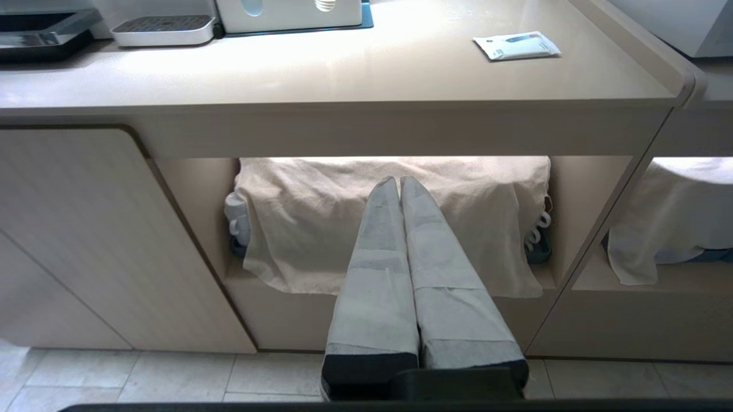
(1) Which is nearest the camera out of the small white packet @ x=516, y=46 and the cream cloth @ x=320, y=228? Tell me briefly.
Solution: The small white packet is closer.
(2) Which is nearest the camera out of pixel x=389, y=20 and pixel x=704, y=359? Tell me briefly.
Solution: Pixel x=389, y=20 is closer.
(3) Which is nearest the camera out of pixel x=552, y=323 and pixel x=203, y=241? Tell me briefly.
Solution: Pixel x=203, y=241 is closer.
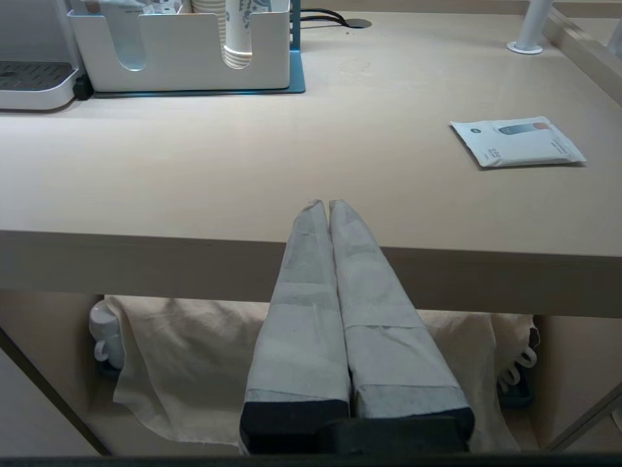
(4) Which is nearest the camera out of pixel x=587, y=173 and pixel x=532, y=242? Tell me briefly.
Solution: Pixel x=532, y=242 is closer.
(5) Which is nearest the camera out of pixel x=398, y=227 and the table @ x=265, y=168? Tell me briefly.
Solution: Pixel x=398, y=227 is closer.
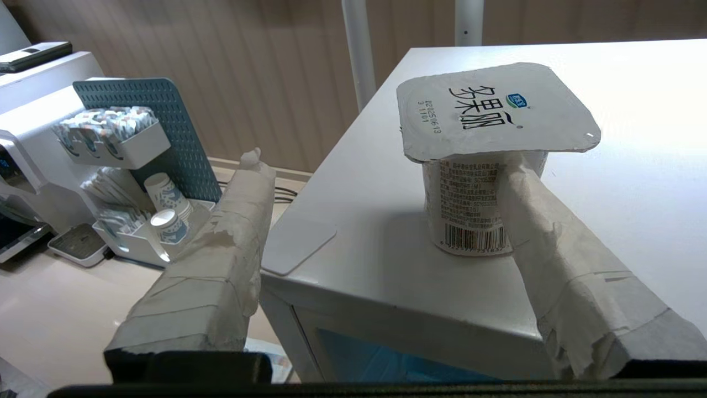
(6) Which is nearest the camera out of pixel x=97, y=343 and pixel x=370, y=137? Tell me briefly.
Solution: Pixel x=370, y=137 is closer.
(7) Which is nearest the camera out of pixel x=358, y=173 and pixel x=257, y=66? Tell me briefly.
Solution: Pixel x=358, y=173 is closer.
